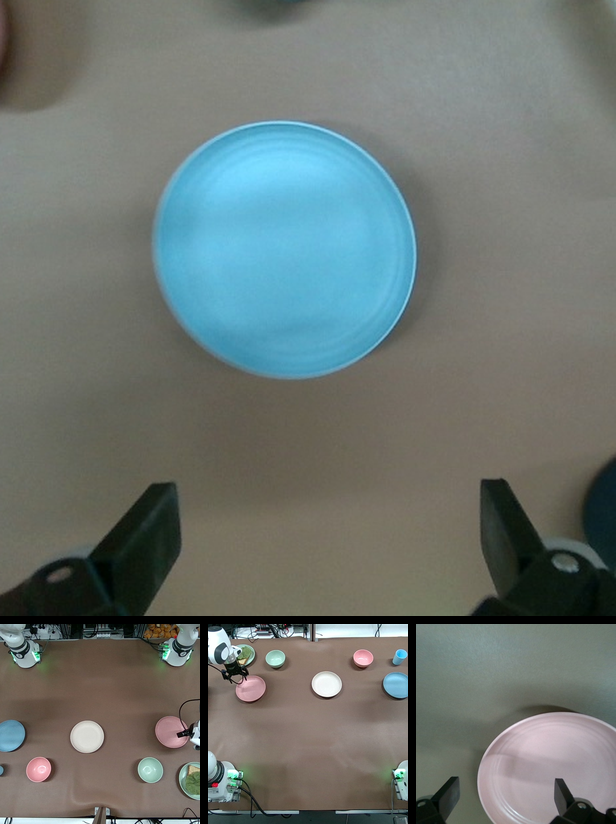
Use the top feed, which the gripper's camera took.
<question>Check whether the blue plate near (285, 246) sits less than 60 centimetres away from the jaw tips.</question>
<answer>yes</answer>
